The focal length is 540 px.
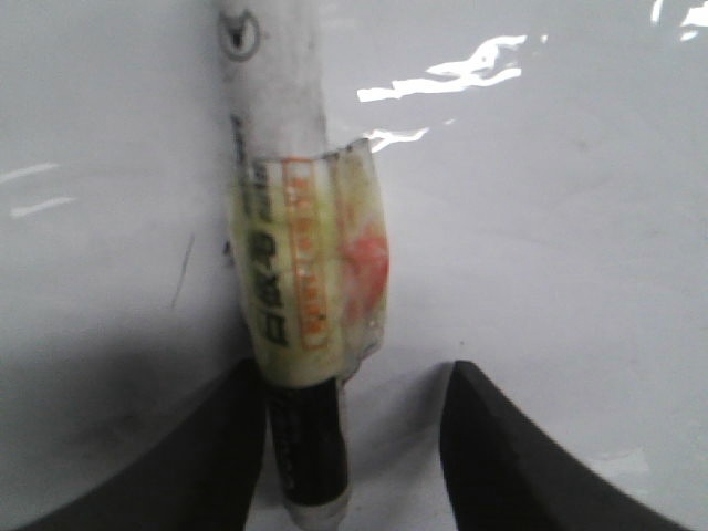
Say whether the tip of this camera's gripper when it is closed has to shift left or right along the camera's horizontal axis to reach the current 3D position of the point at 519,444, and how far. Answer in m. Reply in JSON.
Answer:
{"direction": "right", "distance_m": 0.025}

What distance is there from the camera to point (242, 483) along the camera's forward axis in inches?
3.75

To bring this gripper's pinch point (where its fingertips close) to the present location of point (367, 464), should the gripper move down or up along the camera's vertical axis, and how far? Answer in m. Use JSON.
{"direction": "down", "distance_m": 0.020}

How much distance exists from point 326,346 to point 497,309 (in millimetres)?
46

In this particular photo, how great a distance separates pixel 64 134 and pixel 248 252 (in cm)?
4.5

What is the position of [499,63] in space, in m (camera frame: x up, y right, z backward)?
(0.034, 0.028, -0.105)

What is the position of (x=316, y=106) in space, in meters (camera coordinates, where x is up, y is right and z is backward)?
(0.021, -0.006, -0.082)

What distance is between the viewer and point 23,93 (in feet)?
0.323

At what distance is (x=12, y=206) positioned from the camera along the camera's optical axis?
0.105 metres

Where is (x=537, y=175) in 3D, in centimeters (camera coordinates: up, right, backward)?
(1.4, 3.7, -11.2)

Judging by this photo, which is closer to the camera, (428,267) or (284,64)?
(284,64)

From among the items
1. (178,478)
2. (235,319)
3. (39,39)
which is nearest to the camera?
(178,478)

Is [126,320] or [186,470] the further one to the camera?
[126,320]

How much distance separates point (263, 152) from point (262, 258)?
1.7 cm

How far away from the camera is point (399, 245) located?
4.50 inches

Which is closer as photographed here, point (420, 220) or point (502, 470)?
point (502, 470)

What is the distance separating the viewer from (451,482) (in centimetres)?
10.5

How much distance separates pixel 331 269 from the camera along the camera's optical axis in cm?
8.8

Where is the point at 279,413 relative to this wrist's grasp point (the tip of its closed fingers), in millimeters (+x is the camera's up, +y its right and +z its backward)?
(3, -13, 18)

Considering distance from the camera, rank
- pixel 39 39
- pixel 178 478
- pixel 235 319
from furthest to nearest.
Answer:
pixel 235 319, pixel 39 39, pixel 178 478

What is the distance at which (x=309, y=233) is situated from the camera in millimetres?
84

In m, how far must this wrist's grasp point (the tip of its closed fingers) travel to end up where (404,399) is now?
0.016

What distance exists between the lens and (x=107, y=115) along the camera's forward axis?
10.1 centimetres

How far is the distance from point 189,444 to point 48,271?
0.175 feet

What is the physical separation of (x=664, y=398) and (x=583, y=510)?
0.271 feet

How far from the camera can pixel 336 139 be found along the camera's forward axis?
0.346 ft

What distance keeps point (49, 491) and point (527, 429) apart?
10.8cm
